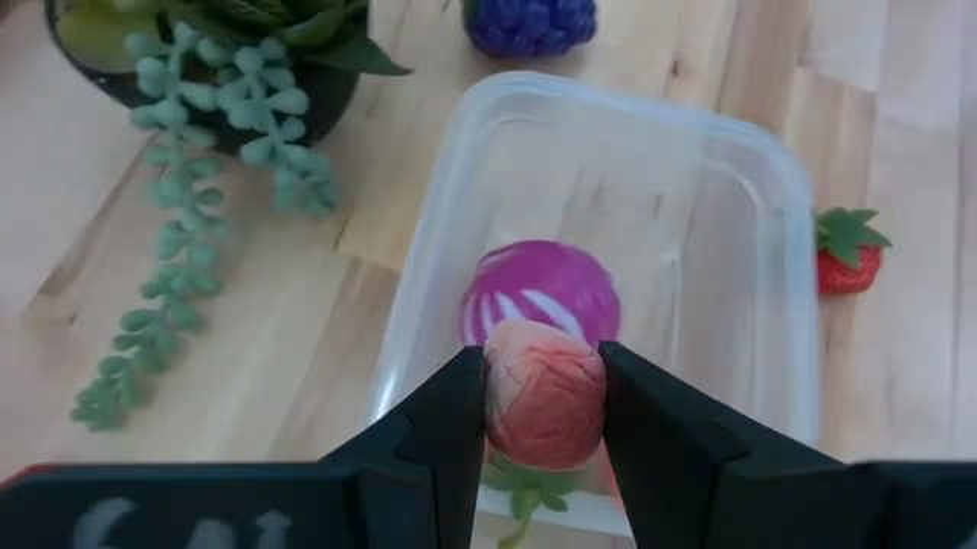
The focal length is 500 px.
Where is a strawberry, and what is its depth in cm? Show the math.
Location: (852, 243)
Opposite edges: (854, 211), (854, 292)
Span in pixels = 292 - 211 = 81 px
Real span ≈ 3.2 cm
Distance = focal length · real span / span in pixels = 500 · 3.2 / 81 = 19.8 cm
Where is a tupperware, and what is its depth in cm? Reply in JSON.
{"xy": [652, 182], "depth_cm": 22.2}
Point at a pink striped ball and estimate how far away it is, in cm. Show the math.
Location: (541, 282)
Opposite edges: (466, 292), (615, 292)
Span in pixels = 615 - 466 = 149 px
Real span ≈ 4.6 cm
Distance = focal length · real span / span in pixels = 500 · 4.6 / 149 = 15.4 cm
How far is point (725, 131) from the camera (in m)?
0.169
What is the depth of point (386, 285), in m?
0.196
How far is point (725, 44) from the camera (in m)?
0.253
